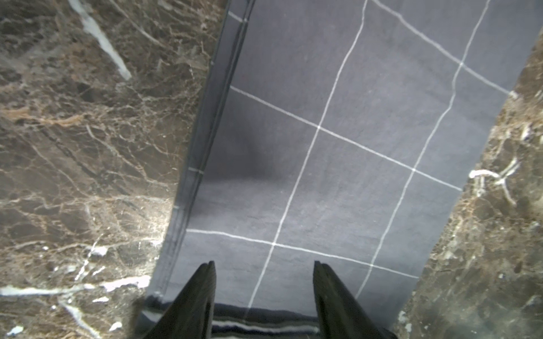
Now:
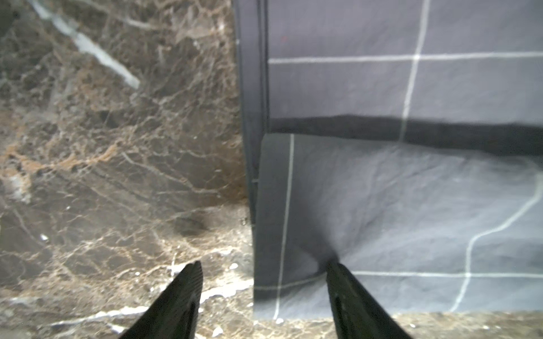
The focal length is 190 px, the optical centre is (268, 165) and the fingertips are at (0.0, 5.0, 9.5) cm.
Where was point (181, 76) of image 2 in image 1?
[170, 87]
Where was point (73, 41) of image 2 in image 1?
[81, 20]
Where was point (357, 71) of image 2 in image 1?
[284, 119]
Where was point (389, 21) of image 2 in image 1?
[308, 99]
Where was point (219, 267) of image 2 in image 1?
[143, 256]
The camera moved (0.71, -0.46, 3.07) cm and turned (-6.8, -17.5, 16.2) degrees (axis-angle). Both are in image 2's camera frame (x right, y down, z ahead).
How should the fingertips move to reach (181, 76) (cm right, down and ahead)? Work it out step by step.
Match in image 1: (170, 87)
Lens distortion: small
With the camera's turn undone = (170, 87) rotated by (6.8, 17.5, -16.2) degrees = (213, 92)
Parallax in x = 213 - 181 = 32 px
Pixels from centre = 213 - 268 = -55 px
Depth = (focal length * move right - pixels from centre * move ahead) / parallax = (190 * 0.71 - (-55) * 3.07) / 32 = (134.9 - (-168.85)) / 32 = 303.75 / 32 = 9.5 cm
Right of the camera: about -4.3 cm
Down from the camera: about -4.2 cm
From the fingertips = (right, down, depth) - fingertips = (-4.3, -4.2, 9.5) - (0.0, 5.0, 9.5) = (-4.3, -9.2, 0.0) cm
Is that point where the fingertips would close? no
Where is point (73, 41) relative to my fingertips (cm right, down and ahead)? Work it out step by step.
Match in image 1: (81, 20)
Lens distortion: small
With the camera's turn undone = (81, 20) rotated by (6.8, 17.5, -16.2) degrees = (134, 65)
Parallax in x = 134 - 73 = 61 px
Pixels from centre = 134 - 268 = -134 px
Depth = (focal length * move right - pixels from centre * move ahead) / parallax = (190 * 0.71 - (-134) * 3.07) / 61 = (134.9 - (-411.38)) / 61 = 546.28 / 61 = 9.0 cm
Right of the camera: about -9.3 cm
Down from the camera: about -5.5 cm
From the fingertips = (right, down, depth) - fingertips = (-9.3, -5.5, 9.0) - (0.0, 5.0, 9.5) = (-9.3, -10.5, -0.5) cm
Is that point where the fingertips would close? no
